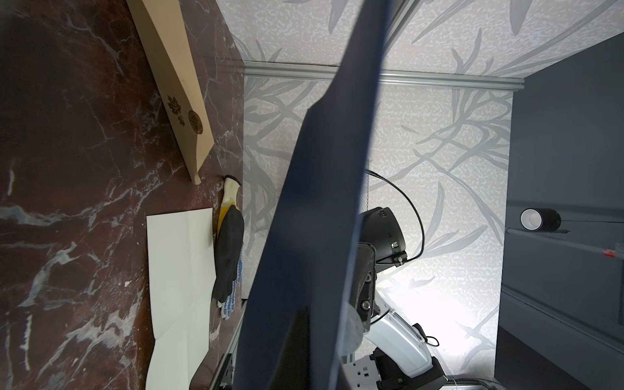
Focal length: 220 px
How far must the end effector move forward until its tips are level with the tan kraft envelope at (172, 37) (centimeters)? Round it. Spell it out.
Twenty-seven centimetres
How far must the end effector move forward until its tips are level with the paper at (180, 252) (centimeters)? Round it. Spell it out.
Eighteen centimetres
Left or right: which way must the jaws travel to line up with the paper at (180, 252)?
Left
How far vertically does the tan kraft envelope at (172, 37) sit from the gripper's forward line, in the gripper's own frame (centimeters)? Round it. Spell it out.
Thirteen centimetres up
Operator question: is the tan kraft envelope at (172, 37) to the gripper's left in this view? (yes/no)
Yes
